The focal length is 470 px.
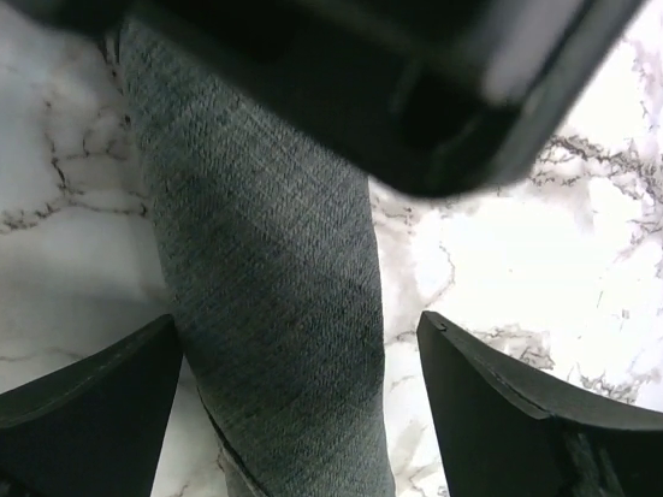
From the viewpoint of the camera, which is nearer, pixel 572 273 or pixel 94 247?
pixel 94 247

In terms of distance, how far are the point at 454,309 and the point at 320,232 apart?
12.2cm

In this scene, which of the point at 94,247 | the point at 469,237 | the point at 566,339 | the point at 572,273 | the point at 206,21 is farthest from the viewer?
the point at 566,339

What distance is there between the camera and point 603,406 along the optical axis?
3.04 inches

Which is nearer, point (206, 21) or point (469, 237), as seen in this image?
point (206, 21)

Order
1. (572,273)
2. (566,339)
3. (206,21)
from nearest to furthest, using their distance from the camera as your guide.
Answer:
(206,21) < (572,273) < (566,339)

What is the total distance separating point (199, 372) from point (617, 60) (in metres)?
0.219

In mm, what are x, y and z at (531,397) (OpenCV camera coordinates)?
(34, 26, 81)

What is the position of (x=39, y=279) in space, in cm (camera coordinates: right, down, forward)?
(-8.0, 0.9, 12.6)

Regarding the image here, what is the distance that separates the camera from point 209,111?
0.104 m

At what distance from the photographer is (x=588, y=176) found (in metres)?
0.235

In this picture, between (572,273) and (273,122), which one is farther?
(572,273)

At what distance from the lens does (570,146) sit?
0.219m

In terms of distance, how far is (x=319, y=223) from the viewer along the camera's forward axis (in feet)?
0.386

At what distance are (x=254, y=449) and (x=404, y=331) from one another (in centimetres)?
9.5

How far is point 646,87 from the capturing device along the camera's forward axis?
23.2cm

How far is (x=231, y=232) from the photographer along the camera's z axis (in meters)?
0.112

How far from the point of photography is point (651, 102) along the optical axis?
0.783 feet

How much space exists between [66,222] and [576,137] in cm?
21.1

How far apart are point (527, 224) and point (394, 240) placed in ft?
0.256

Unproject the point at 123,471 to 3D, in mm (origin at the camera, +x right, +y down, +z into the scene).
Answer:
(-46, 50, 102)

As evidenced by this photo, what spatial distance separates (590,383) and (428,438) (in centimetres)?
14.4

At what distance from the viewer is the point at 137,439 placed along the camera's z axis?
11.0 centimetres
